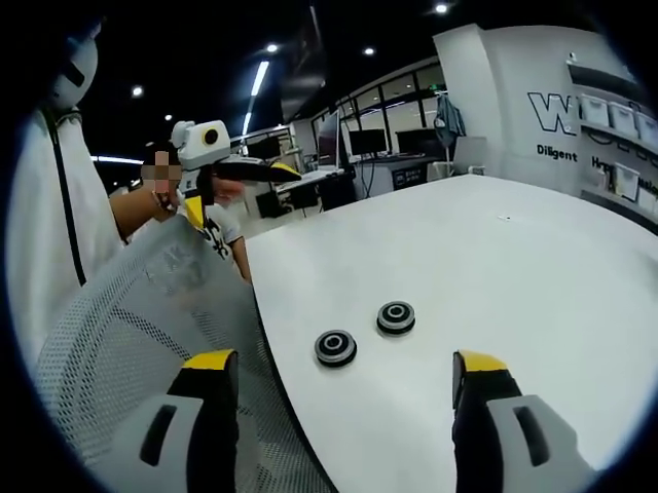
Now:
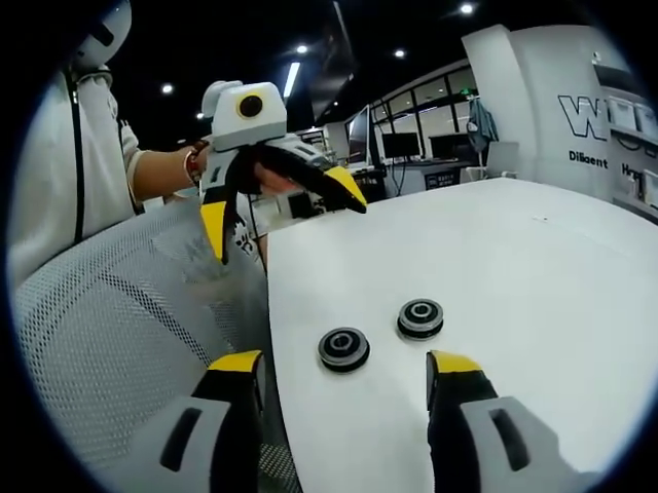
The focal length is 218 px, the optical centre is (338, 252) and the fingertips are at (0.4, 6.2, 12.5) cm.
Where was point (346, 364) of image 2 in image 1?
[339, 360]
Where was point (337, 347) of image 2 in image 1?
[330, 347]
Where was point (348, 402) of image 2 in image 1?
[345, 391]
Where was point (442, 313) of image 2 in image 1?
[413, 313]
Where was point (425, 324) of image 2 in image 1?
[400, 322]
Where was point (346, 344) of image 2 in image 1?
[338, 344]
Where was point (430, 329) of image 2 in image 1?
[404, 326]
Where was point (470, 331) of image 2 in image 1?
[444, 326]
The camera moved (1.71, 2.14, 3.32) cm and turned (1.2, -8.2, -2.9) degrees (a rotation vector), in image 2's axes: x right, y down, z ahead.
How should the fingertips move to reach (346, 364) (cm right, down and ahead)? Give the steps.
Same point in image 1: (339, 360)
Lens distortion: too large to triangulate
Depth ≈ 15.4 cm
Right of the camera ≈ 0.7 cm
Down from the camera ≈ 8.7 cm
From the fingertips = (right, down, depth) − fingertips = (0.7, 8.7, 15.4) − (0.4, 6.2, 12.5) = (0.3, 2.5, 2.9) cm
Is that point where the fingertips would close? no
